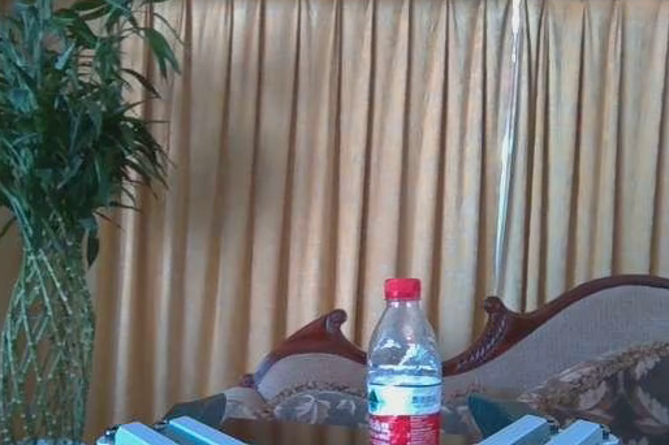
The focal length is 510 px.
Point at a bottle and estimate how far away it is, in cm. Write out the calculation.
Pixel: (404, 370)
Edge pixels: (367, 363), (441, 363)
Apparent size = 441 - 367 = 74 px
Real size ≈ 6.4 cm
Depth = focal length * real size / apparent size = 510 * 6.4 / 74 = 44.1 cm
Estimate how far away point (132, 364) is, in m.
2.450
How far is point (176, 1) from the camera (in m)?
2.431
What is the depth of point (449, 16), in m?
2.361
